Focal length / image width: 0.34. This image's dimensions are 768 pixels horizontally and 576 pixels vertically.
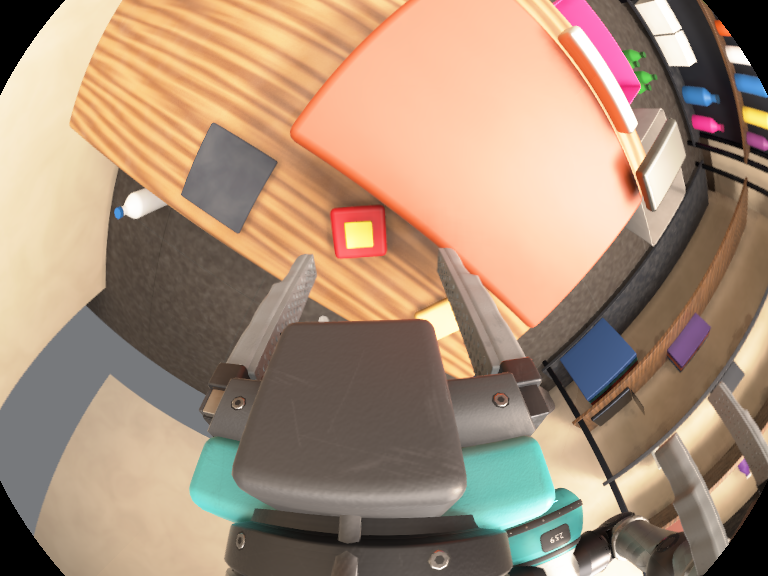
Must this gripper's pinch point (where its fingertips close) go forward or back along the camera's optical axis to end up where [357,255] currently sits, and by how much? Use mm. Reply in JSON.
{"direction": "forward", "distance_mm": 121}

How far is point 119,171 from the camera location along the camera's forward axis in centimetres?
73.5

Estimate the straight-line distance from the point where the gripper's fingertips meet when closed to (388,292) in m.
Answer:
0.164

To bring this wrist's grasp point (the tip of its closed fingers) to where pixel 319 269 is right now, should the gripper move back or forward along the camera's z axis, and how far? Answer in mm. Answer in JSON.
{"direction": "forward", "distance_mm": 140}

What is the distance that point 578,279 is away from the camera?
20.5 cm

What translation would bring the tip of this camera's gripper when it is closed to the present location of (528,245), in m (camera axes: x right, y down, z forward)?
(0.122, -0.017, 0.017)

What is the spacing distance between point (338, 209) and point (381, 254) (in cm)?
7.0

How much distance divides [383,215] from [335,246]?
63 mm

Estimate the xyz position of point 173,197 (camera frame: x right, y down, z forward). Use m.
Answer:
(-0.269, -0.116, 0.240)

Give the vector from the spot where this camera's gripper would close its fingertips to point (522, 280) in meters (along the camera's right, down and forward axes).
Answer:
(0.125, 0.011, 0.034)

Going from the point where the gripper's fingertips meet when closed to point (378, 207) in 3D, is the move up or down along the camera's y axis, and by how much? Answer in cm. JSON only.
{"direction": "up", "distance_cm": 6.8}

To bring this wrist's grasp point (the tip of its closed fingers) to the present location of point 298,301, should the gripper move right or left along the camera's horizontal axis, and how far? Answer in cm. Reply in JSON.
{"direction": "left", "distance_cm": 4.0}

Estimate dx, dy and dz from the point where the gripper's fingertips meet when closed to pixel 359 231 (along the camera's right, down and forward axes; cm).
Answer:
(-2.1, -4.3, 10.2)

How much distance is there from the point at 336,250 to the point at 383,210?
0.069 m

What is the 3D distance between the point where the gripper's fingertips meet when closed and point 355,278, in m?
0.153

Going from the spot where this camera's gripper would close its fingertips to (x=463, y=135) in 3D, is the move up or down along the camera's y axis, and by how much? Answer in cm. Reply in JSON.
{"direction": "up", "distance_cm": 8.2}

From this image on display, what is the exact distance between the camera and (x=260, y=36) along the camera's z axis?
0.525 feet

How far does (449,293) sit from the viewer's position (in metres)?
0.135

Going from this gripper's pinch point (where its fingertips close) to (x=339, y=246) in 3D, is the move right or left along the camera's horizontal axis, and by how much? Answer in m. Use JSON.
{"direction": "left", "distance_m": 0.044}

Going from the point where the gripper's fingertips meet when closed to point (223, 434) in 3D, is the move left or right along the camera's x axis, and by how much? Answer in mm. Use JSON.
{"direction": "left", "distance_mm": 34}
